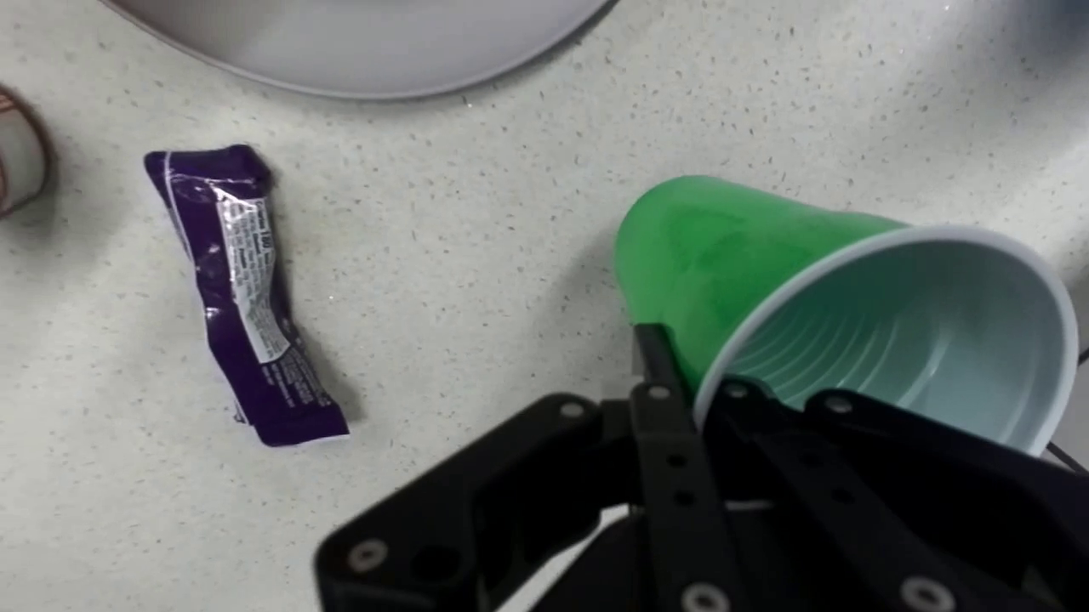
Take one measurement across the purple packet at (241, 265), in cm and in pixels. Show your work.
True span: about 13.9 cm
Endpoints: (201, 151), (305, 441)
Span in the image = sqrt((305 - 201)^2 + (441 - 151)^2) = 308 px
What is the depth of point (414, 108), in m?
0.26
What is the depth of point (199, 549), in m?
0.36
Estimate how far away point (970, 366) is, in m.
0.16
